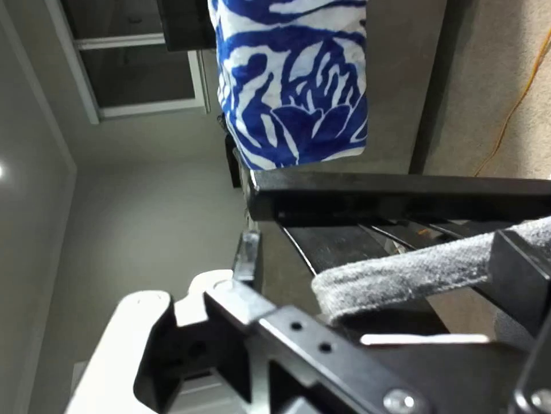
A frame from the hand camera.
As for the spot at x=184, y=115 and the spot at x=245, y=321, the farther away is the spot at x=184, y=115.
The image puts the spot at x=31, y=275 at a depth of 3.4 m.
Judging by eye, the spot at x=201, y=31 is 3.7 m from the camera.
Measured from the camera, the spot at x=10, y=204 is 3.3 m away.
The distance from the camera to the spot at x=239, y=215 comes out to 4.1 m.
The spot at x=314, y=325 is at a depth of 0.1 m.
